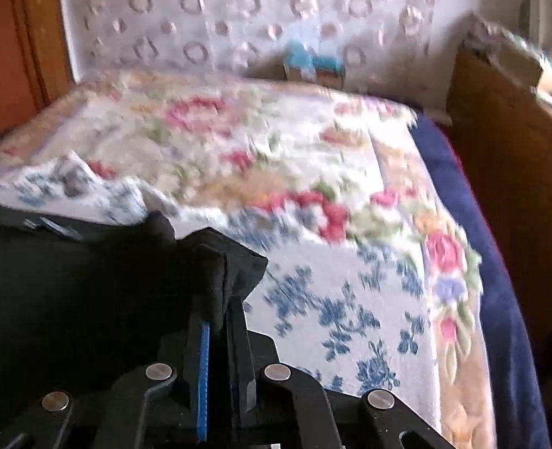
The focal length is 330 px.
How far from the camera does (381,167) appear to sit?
0.841 meters

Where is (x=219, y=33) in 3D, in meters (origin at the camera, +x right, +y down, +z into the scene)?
(-0.263, -1.013, 1.626)

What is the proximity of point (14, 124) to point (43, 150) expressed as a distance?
37.6 cm

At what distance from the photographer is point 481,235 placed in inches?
27.46

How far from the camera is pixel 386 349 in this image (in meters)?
0.197

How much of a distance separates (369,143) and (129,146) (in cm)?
64.0

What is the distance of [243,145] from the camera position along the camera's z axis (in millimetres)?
842

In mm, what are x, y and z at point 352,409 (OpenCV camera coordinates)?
(20, 43, 72)

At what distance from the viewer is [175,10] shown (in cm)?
153.8

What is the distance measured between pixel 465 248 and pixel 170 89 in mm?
1026

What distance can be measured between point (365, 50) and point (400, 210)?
1.271 meters

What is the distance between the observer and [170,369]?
2.89 inches

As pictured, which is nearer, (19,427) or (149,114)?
(19,427)

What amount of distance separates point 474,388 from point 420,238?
1.037 ft

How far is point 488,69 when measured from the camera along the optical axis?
1.297 m

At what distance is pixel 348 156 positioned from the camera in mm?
855

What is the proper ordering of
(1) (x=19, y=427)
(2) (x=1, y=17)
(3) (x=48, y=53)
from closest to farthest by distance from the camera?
(1) (x=19, y=427)
(2) (x=1, y=17)
(3) (x=48, y=53)

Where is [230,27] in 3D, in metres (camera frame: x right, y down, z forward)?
(-0.201, -1.034, 1.599)

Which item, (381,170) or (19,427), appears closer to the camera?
(19,427)

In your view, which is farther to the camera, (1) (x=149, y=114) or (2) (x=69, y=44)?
(2) (x=69, y=44)

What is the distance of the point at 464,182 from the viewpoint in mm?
864

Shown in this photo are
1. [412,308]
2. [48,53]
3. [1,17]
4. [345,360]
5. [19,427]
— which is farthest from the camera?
[48,53]

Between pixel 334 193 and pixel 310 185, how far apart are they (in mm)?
53
